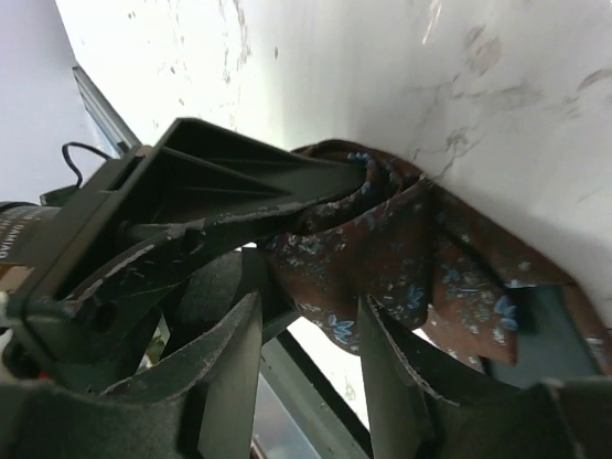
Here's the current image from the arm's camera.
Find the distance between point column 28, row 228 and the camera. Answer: It's about 14.7 centimetres away.
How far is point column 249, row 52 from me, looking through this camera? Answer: I'd say 23.6 centimetres.
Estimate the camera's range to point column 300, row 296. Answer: Somewhere near 16.5 centimetres.
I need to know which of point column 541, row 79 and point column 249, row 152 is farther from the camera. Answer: My answer is point column 249, row 152.
